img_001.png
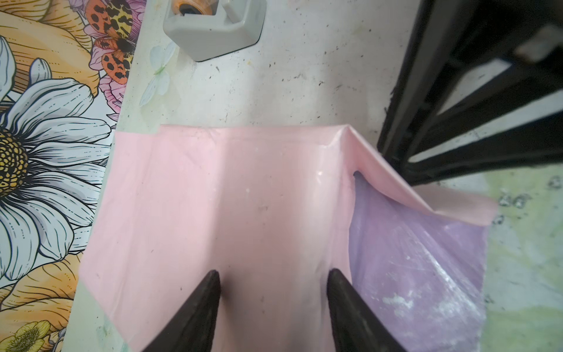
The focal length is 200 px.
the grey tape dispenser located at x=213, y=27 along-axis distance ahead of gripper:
19 centimeters
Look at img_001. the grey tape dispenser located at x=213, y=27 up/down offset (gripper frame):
12 centimeters up
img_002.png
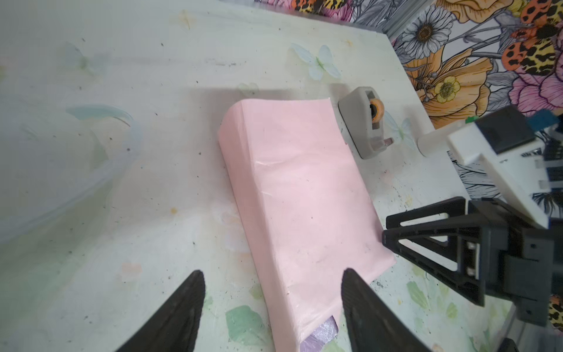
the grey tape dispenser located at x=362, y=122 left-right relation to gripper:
right
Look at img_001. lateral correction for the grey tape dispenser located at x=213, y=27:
left
